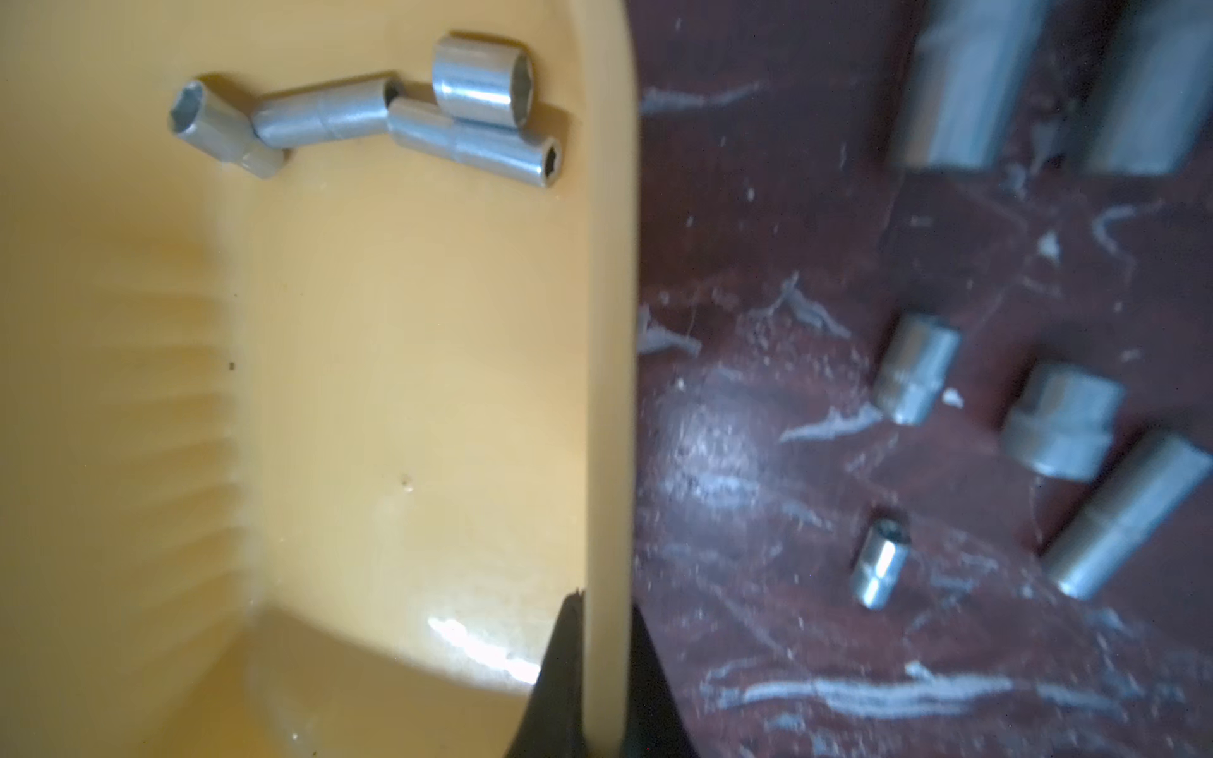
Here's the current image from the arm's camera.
From the image, the width of the thin socket located at (204,119) is estimated at 1.4 cm.
The depth at the thin socket located at (204,119) is 11.0 cm.
